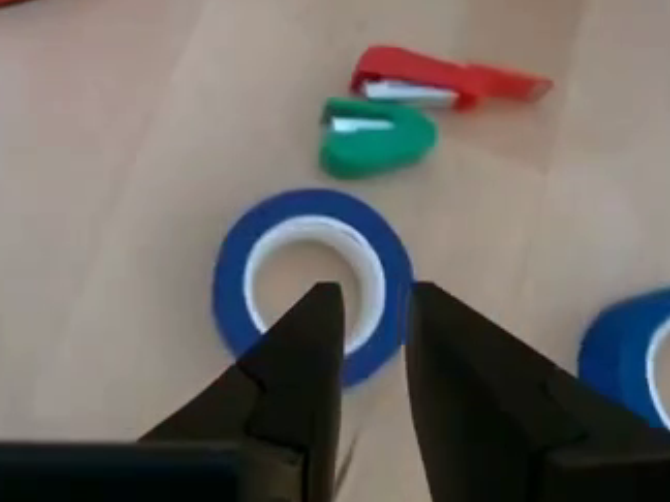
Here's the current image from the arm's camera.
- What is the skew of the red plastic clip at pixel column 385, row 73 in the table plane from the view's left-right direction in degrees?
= 3
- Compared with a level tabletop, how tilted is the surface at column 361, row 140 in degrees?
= 5
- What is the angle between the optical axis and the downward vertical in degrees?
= 16
